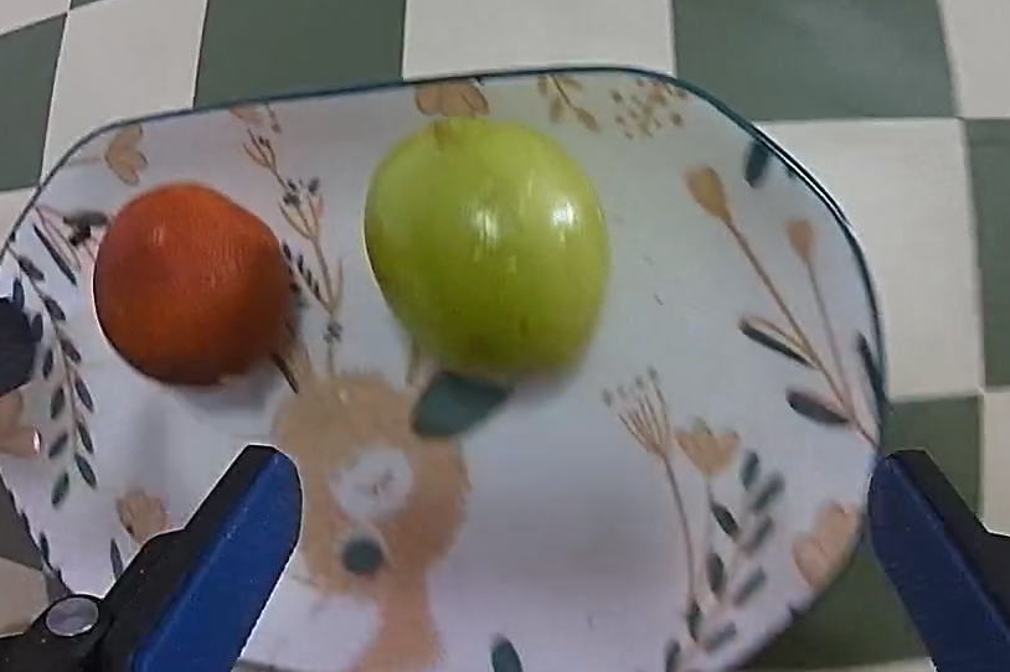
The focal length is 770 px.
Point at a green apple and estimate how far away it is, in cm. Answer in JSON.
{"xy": [487, 227], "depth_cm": 15.4}
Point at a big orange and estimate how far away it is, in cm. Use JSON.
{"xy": [190, 283], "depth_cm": 16.6}
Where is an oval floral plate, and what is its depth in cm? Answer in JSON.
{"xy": [603, 536], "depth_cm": 18.6}
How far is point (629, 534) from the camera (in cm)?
18.5
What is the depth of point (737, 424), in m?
0.184
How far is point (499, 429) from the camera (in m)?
0.196
